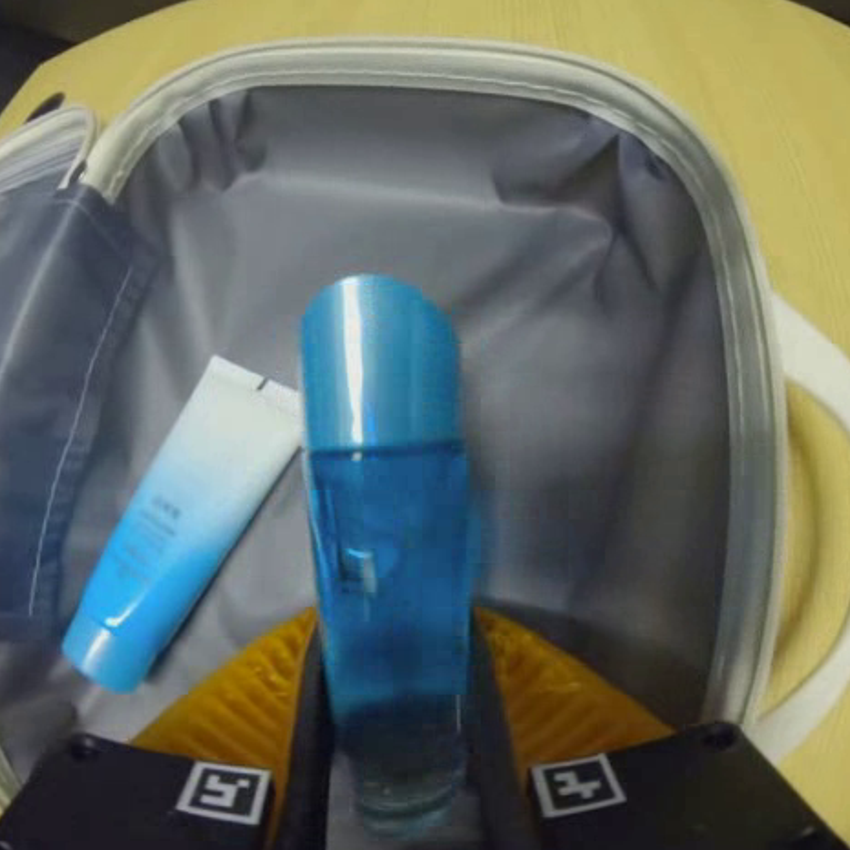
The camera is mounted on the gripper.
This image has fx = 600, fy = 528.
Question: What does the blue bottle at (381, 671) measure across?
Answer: Approx. 3.1 cm

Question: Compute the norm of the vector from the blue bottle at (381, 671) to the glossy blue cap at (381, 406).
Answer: Approx. 6.1 cm

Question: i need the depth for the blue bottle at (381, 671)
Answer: Approx. 11.2 cm

